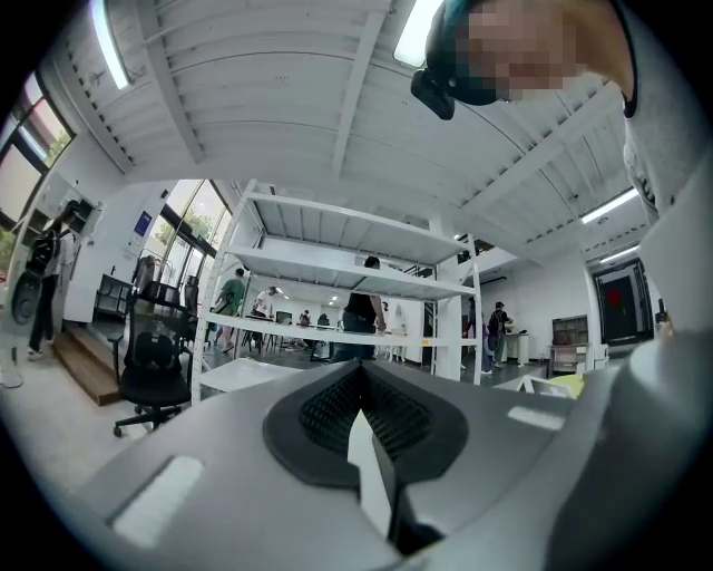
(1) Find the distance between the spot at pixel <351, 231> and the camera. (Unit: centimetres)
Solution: About 135.2 centimetres.
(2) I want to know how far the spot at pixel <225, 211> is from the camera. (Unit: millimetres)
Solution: Roughly 4658 millimetres.
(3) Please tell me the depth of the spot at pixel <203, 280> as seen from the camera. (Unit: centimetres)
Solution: It's roughly 410.6 centimetres from the lens.
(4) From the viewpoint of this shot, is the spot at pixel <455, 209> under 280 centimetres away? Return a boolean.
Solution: True
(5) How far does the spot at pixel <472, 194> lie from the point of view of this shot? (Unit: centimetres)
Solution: It's 186.7 centimetres away.
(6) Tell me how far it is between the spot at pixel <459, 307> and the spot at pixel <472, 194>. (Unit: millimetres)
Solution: The distance is about 1550 millimetres.
